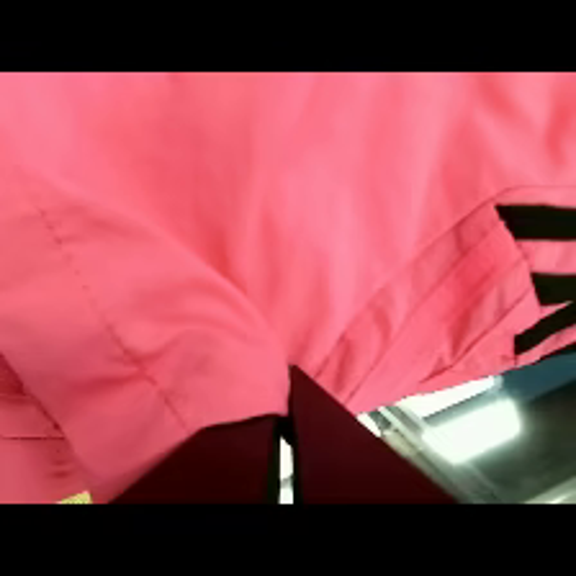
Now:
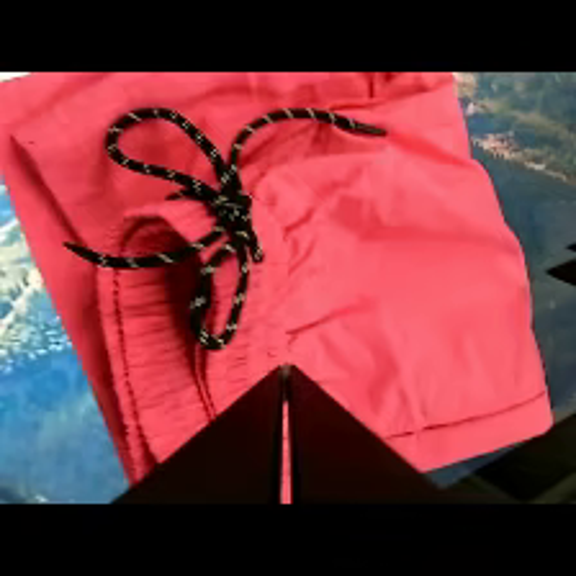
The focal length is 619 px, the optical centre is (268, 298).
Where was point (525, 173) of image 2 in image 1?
out of view
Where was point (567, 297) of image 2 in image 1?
out of view
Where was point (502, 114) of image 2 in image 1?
out of view
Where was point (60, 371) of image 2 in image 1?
out of view
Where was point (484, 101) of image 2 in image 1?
out of view
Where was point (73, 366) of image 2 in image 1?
out of view
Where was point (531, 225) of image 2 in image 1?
out of view
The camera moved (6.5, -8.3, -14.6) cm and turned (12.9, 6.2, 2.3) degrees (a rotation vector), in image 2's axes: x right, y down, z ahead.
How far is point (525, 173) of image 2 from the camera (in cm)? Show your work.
Match in image 1: out of view, so can't triangulate
Estimated depth: about 43.1 cm
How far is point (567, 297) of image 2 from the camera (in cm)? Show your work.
Match in image 1: out of view, so can't triangulate
Estimated depth: about 44.4 cm
